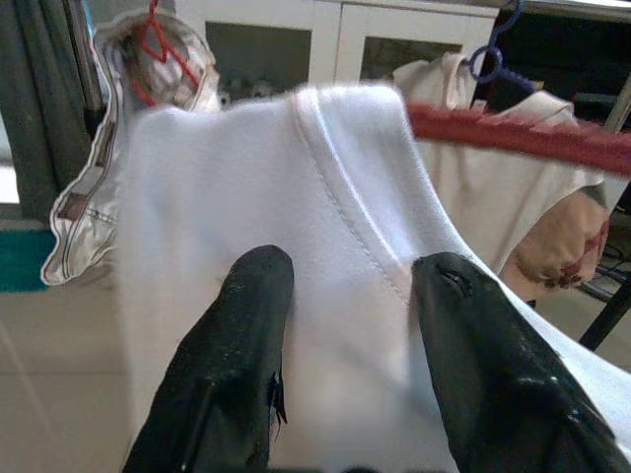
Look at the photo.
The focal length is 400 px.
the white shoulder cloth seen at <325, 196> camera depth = 10 centimetres.
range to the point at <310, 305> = 10 centimetres.
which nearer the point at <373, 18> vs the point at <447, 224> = The point at <447, 224>.
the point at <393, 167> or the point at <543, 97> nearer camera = The point at <393, 167>.
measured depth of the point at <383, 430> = 10 centimetres.
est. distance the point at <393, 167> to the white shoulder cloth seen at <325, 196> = 2 centimetres.
